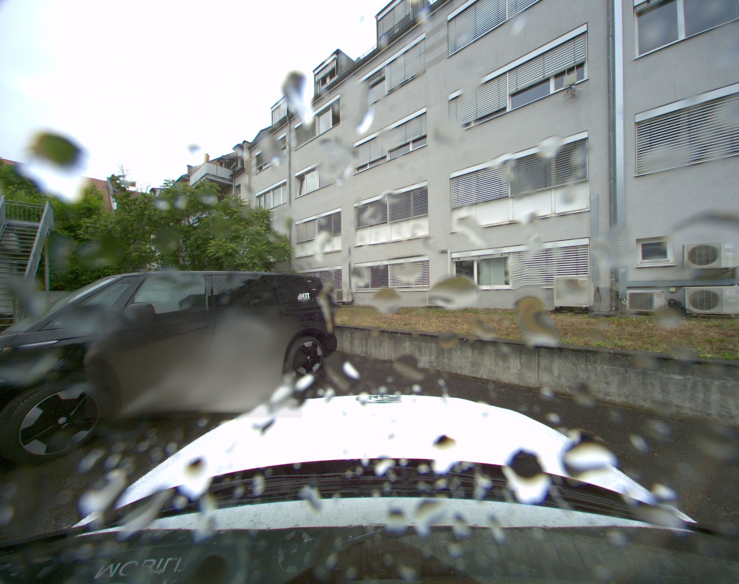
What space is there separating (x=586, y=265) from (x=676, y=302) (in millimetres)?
2078

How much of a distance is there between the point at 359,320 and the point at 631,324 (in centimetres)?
581

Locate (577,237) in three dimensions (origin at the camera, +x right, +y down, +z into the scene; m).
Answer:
(6.00, -1.55, 8.18)

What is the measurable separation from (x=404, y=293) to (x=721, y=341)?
29.9 ft

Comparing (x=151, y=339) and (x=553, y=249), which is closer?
(x=151, y=339)

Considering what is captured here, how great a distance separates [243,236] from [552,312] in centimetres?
1387

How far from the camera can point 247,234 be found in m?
14.5

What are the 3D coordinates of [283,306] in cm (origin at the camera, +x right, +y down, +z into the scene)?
(-154, 27, 468)

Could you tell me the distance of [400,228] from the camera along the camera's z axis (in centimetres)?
1249

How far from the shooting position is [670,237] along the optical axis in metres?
7.06

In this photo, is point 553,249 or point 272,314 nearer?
point 272,314

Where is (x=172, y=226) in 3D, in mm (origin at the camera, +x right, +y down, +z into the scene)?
(-9988, -3097, 13684)

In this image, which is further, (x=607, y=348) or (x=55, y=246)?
(x=55, y=246)

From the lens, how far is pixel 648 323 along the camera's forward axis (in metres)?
5.62

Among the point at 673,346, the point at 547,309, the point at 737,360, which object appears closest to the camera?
the point at 737,360

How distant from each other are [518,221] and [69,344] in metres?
10.5

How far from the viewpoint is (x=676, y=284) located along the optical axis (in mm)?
6828

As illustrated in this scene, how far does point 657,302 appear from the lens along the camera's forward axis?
679cm

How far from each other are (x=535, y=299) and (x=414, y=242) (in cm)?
508

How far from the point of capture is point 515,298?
9281mm

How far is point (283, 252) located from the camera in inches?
527

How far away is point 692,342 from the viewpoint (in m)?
3.72

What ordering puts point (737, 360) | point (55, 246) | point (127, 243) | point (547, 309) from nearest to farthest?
point (737, 360), point (547, 309), point (127, 243), point (55, 246)
